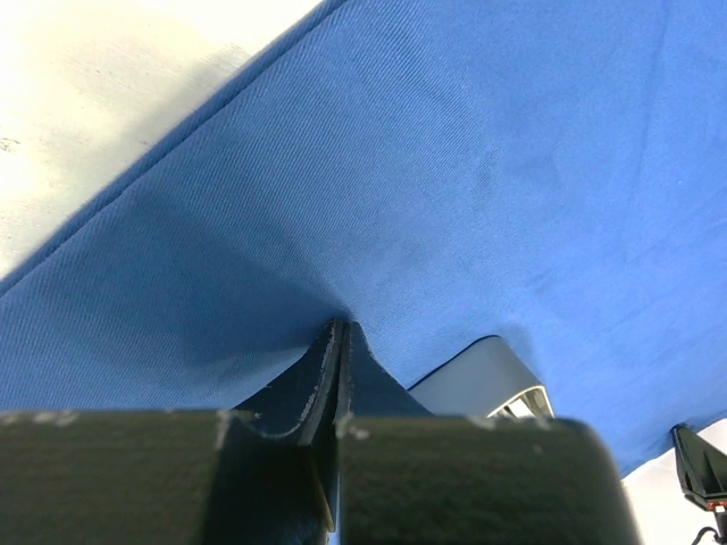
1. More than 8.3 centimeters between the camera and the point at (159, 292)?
yep
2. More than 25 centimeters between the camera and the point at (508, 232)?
nope
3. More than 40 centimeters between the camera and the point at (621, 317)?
nope
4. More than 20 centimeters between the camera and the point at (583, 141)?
nope
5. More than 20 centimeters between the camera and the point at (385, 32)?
nope
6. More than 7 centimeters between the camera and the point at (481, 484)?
nope
